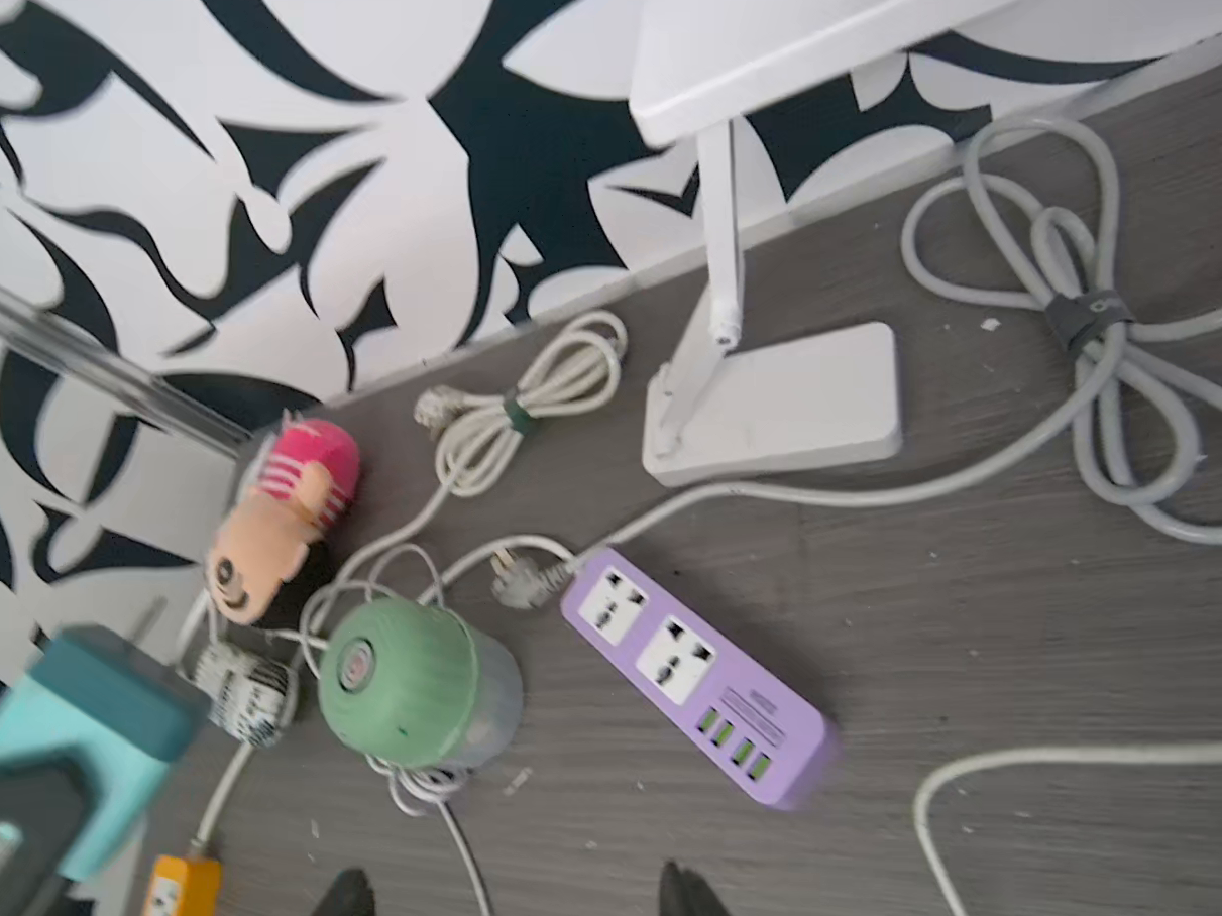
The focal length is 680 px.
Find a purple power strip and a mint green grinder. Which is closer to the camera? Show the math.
Purple power strip: pixel (767, 738), depth ≈ 31.8 cm
Mint green grinder: pixel (417, 679), depth ≈ 36.2 cm
Compare the depths: 31.8 < 36.2
Closer to the camera: purple power strip
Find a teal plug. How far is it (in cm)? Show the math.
Location: (101, 704)
Edges: (4, 697), (152, 796)
Apparent size = √((152 - 4)² + (796 - 697)²) = 178 px
Physical size ≈ 4.0 cm
Distance = focal length · physical size / apparent size = 680 · 4.0 / 178 = 15.3 cm
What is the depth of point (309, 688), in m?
0.58
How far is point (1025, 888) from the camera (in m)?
0.27
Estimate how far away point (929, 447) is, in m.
0.35
